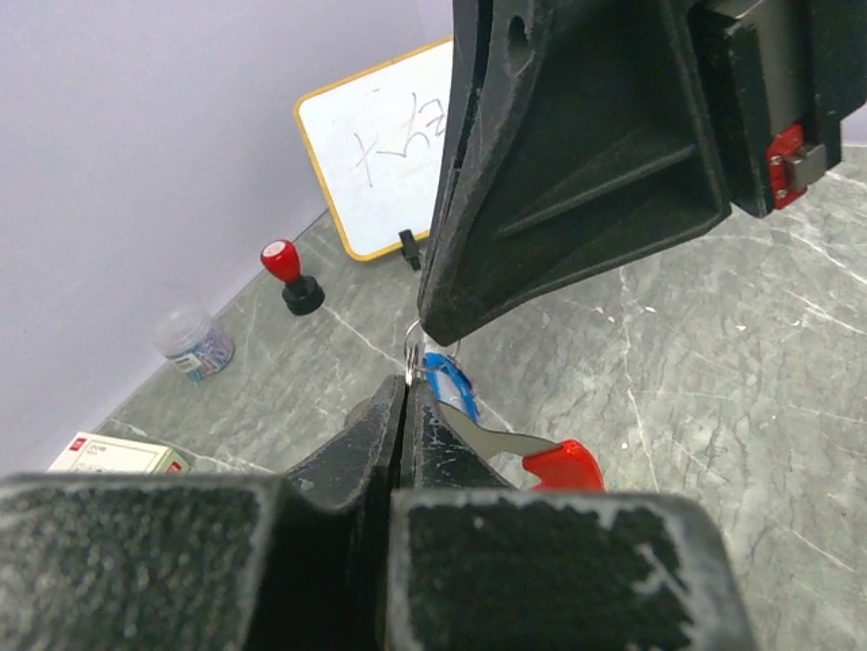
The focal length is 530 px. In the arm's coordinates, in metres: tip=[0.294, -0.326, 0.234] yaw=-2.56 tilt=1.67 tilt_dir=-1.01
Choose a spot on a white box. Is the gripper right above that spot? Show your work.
White box: pixel (91, 453)
Where the gripper would land: (552, 633)
Gap right in the image ≈ -0.363 m
Gap up in the image ≈ 0.149 m
Image right, in the arm's axes = (cos(yaw), sin(yaw)) = (cos(-2.56), sin(-2.56)) = (-0.836, -0.549)
Image up, in the arm's axes = (-sin(yaw), cos(yaw)) = (0.549, -0.836)
Move = gap right × image right + gap up × image up = -0.363 × (-0.836, -0.549) + 0.149 × (0.549, -0.836) = (0.385, 0.075) m
Target = tip + move = (0.294, -0.326) + (0.385, 0.075) = (0.679, -0.251) m
Distance to move = √(0.385² + 0.075²) = 0.392 m
Lined up (within 0.02 m)? 0.392 ≥ 0.02, so no
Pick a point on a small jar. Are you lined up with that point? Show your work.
Small jar: pixel (191, 339)
Where the gripper would land: (552, 633)
Gap right in the image ≈ -0.298 m
Gap up in the image ≈ 0.260 m
Image right, in the arm's axes = (cos(yaw), sin(yaw)) = (cos(-2.56), sin(-2.56)) = (-0.836, -0.549)
Image up, in the arm's axes = (-sin(yaw), cos(yaw)) = (0.549, -0.836)
Move = gap right × image right + gap up × image up = -0.298 × (-0.836, -0.549) + 0.260 × (0.549, -0.836) = (0.392, -0.054) m
Target = tip + move = (0.294, -0.326) + (0.392, -0.054) = (0.686, -0.380) m
Distance to move = √(0.392² + (-0.054)²) = 0.396 m
Lined up (within 0.02 m)? 0.396 ≥ 0.02, so no
